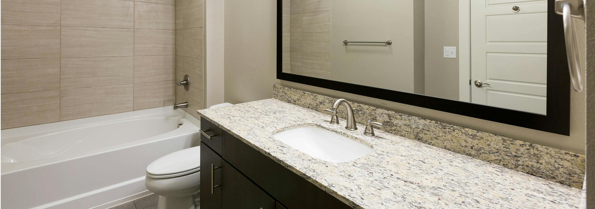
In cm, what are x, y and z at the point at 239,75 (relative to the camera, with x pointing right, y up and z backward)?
(-45, 23, -232)

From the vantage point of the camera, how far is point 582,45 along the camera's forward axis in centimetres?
78

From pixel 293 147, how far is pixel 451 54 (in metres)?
0.70

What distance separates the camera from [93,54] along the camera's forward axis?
2627 millimetres

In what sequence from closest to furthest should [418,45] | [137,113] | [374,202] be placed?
1. [374,202]
2. [418,45]
3. [137,113]

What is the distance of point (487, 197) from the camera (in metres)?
0.74

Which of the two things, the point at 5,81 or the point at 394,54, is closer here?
the point at 394,54

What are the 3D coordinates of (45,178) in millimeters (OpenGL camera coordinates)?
(-1582, -468, -1875)

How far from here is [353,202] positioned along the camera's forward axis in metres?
0.72

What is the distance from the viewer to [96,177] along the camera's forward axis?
2070 millimetres

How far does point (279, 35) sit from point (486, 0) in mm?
1169

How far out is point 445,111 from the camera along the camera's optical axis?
106 cm

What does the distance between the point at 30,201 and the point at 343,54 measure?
6.85 ft

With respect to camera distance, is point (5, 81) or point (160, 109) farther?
point (160, 109)

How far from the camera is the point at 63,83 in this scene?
8.28 ft

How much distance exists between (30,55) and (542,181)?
3.23 m

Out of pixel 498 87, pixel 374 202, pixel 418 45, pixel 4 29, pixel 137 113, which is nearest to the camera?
pixel 374 202

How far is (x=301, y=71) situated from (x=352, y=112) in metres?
0.55

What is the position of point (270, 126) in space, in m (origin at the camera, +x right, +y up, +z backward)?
(-0.12, -0.10, -1.31)

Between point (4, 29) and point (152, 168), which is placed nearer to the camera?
point (152, 168)

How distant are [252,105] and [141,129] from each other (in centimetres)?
170

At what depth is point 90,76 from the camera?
8.66ft

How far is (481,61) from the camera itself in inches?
37.1
